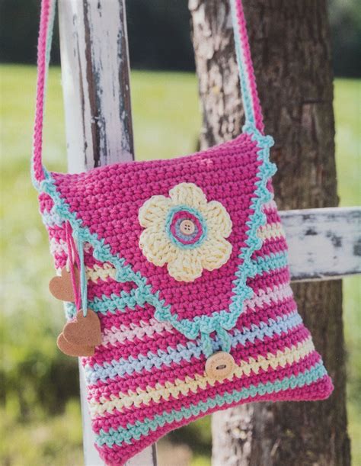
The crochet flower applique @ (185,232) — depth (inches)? Depth: 31.5 inches.
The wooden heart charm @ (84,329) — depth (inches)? Depth: 30.8 inches.
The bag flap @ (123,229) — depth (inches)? Depth: 31.0 inches.
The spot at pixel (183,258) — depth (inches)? Depth: 31.4 inches.
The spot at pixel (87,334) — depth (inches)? Depth: 30.8 inches.
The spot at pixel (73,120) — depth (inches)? Depth: 32.5 inches.
